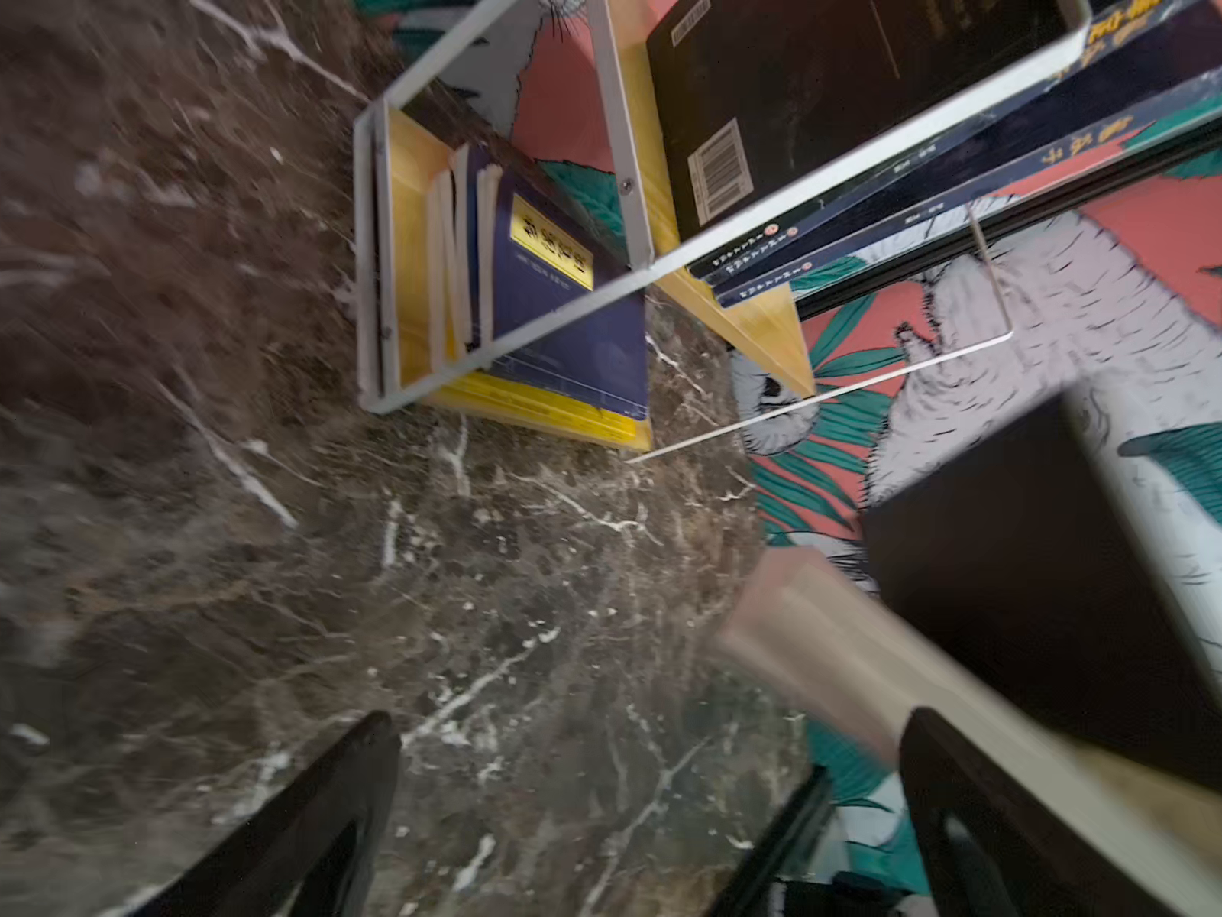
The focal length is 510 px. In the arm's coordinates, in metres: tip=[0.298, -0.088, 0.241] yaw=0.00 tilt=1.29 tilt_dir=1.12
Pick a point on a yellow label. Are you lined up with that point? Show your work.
Yellow label: at (541, 237)
Spot straight below the gripper: (149, 777)
Offset right in the image ≈ 0.066 m
Offset up in the image ≈ 0.309 m
Image right, in the arm's axes = (cos(yaw), sin(yaw)) = (cos(0.00), sin(0.00)) = (1.000, 0.000)
Image up, in the arm's axes = (-sin(yaw), cos(yaw)) = (0.000, 1.000)
Move = offset right × image right + offset up × image up = 0.066 × (1.000, 0.000) + 0.309 × (0.000, 1.000) = (0.066, 0.309) m
Goal = tip + move = (0.298, -0.088) + (0.066, 0.309) = (0.364, 0.221) m
Length of the move = √(0.066² + 0.309²) = 0.316 m
Lined up (within 0.02 m)? 0.316 ≥ 0.02, so no
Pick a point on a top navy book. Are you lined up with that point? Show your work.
Top navy book: at (780, 81)
Spot straight below the gripper: (149, 777)
Offset right in the image ≈ 0.035 m
Offset up in the image ≈ 0.239 m
Image right, in the arm's axes = (cos(yaw), sin(yaw)) = (cos(0.00), sin(0.00)) = (1.000, 0.000)
Image up, in the arm's axes = (-sin(yaw), cos(yaw)) = (0.000, 1.000)
Move = offset right × image right + offset up × image up = 0.035 × (1.000, 0.000) + 0.239 × (0.000, 1.000) = (0.035, 0.239) m
Goal = tip + move = (0.298, -0.088) + (0.035, 0.239) = (0.333, 0.151) m
Length of the move = √(0.035² + 0.239²) = 0.242 m
Lined up (within 0.02 m)? 0.242 ≥ 0.02, so no
